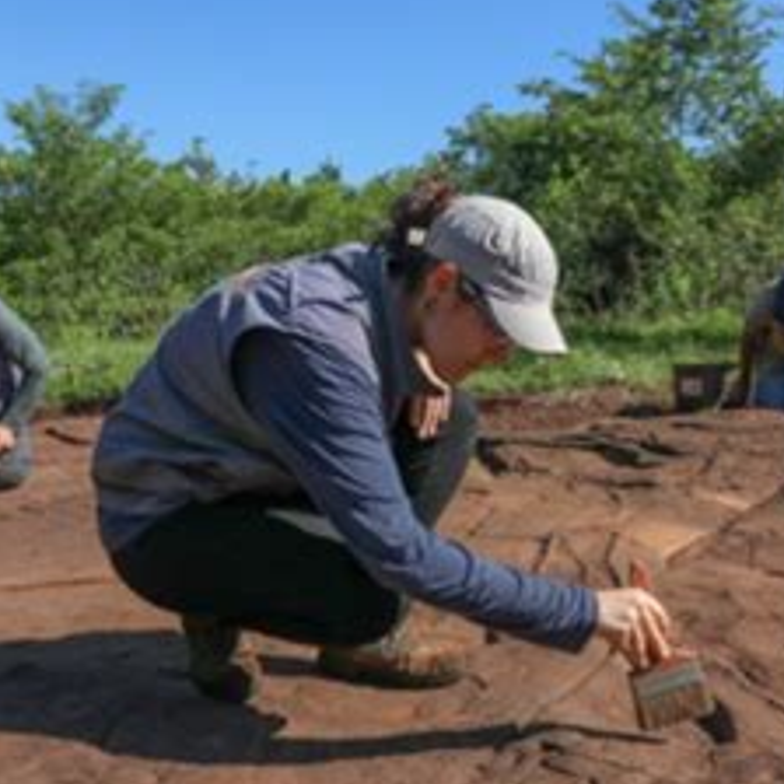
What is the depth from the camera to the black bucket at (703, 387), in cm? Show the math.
Edges: (672, 369), (733, 369)
Actual size across the view ≈ 34.2 cm
Size in pixels = 733 − 672 = 61 px
Focal length ≈ 1120 px
Depth = focal length × actual size / size in pixels = 1120 × 34.2 / 61 = 627.9 cm
